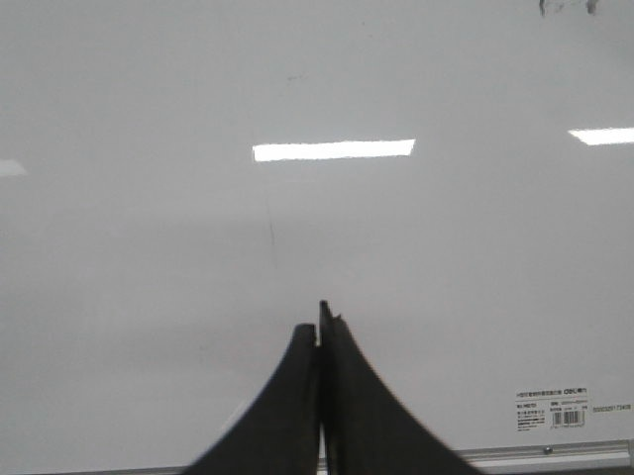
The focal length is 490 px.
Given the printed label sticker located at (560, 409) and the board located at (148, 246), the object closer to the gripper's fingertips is the board.
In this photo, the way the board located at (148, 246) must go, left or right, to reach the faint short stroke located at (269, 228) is right.
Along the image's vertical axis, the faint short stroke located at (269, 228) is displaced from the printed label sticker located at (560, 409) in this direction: up.
